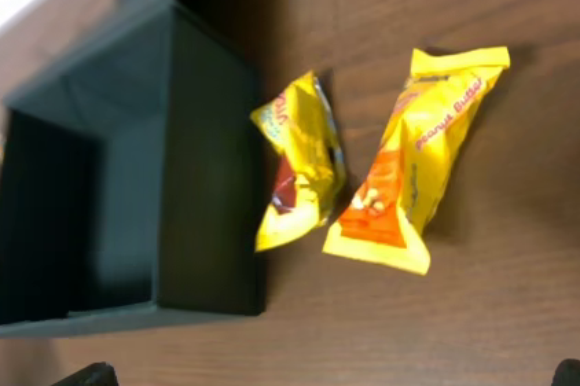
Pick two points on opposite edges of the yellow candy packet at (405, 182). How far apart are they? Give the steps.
True size ~ 11.1 cm
Opposite edges: (374, 261), (456, 54)
Apparent size = sqrt((456 - 374)**2 + (261 - 54)**2) = 223 px
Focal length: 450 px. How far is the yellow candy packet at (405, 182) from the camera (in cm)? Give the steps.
Distance = focal length * true size / apparent size = 450 * 11.1 / 223 = 22.4 cm
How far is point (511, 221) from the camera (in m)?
0.215
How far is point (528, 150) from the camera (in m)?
0.218
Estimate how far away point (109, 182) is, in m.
0.394
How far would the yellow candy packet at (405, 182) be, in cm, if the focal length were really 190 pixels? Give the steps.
Distance = focal length * true size / apparent size = 190 * 11.1 / 223 = 9.5 cm
